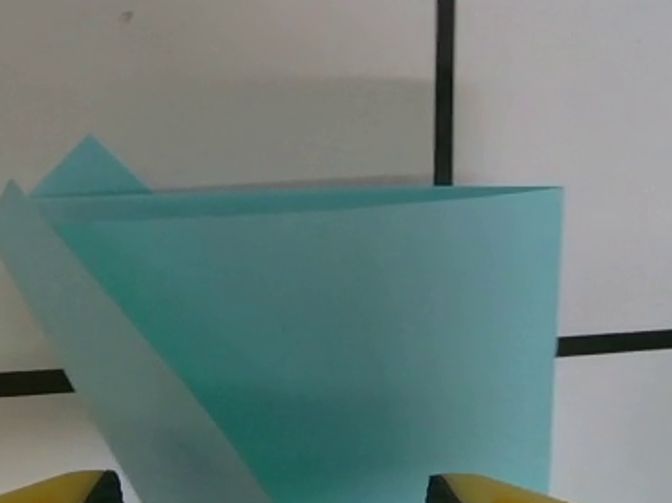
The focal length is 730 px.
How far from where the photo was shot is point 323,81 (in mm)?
122

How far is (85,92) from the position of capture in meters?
0.109

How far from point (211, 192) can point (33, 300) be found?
0.107 ft

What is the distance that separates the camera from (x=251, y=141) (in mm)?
119

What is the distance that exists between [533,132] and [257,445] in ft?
0.248

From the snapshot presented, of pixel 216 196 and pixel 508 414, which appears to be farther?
pixel 508 414

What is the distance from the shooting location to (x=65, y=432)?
11.3 cm

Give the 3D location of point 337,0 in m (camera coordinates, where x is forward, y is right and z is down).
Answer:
(0.122, 0.000, -0.042)

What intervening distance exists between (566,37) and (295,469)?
3.65 inches

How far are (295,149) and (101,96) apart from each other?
0.107 ft

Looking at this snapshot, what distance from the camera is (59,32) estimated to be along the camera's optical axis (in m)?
0.107

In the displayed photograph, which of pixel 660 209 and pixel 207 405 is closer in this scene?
pixel 207 405

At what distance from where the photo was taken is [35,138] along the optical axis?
4.21 inches

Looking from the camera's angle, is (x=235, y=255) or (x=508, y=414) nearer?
(x=235, y=255)

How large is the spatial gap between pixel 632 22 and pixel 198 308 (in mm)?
98

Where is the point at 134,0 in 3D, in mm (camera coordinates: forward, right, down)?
(110, -32, -39)

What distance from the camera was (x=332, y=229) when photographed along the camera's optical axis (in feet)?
0.406

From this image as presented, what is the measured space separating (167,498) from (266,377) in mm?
26

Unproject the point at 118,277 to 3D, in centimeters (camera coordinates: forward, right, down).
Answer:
(11.1, -3.4, 0.4)

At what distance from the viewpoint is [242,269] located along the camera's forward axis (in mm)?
119

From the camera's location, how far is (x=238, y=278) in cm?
11.9
